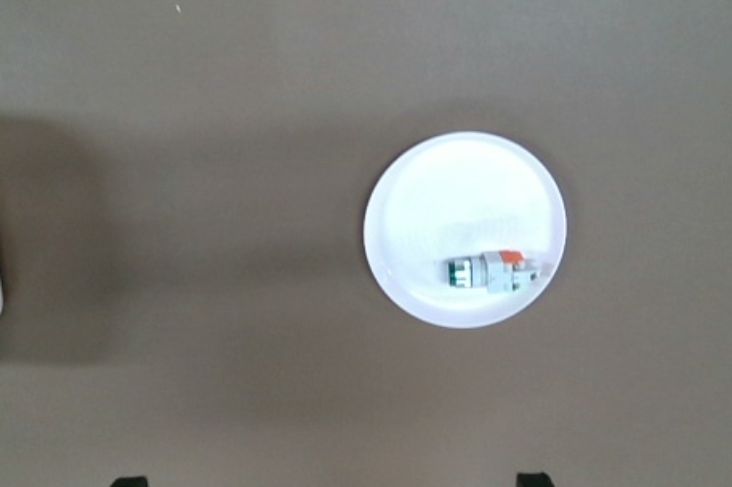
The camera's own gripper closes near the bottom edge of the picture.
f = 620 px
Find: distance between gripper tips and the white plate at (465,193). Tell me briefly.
About 43.7 centimetres straight-line.
